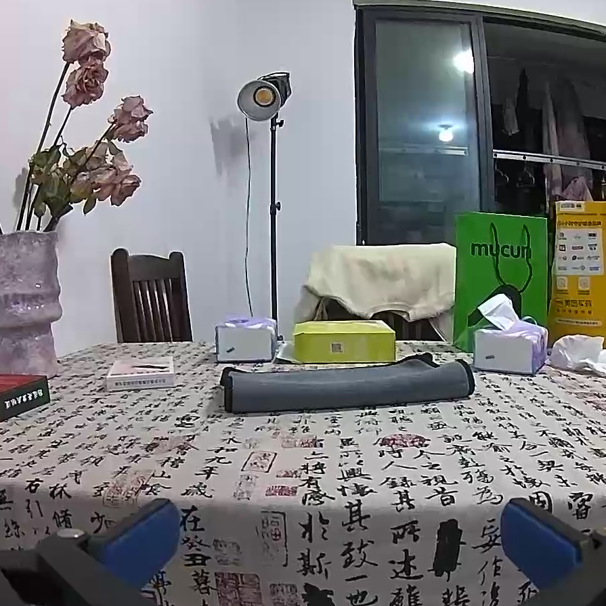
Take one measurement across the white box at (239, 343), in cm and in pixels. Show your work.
Real size ≈ 10.1 cm
Edges: (216, 343), (275, 343)
Size in the image = 275 - 216 = 59 px
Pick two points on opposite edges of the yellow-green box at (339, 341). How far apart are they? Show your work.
Real size ≈ 16.6 cm
Edges: (294, 342), (394, 341)
Size in the image = sqrt((394 - 294)^2 + (342 - 341)^2) = 100 px
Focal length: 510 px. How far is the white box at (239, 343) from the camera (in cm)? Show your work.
Distance = focal length * real size / size in the image = 510 * 10.1 / 59 = 87.3 cm
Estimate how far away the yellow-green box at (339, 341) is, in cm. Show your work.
Distance = focal length * real size / size in the image = 510 * 16.6 / 100 = 84.7 cm
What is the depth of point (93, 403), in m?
0.577
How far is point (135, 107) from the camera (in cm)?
70.5
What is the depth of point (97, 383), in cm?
68.9
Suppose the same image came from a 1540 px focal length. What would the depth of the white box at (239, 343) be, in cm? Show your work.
Distance = focal length * real size / size in the image = 1540 * 10.1 / 59 = 263.6 cm
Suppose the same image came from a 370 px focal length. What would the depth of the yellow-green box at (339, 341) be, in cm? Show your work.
Distance = focal length * real size / size in the image = 370 * 16.6 / 100 = 61.4 cm
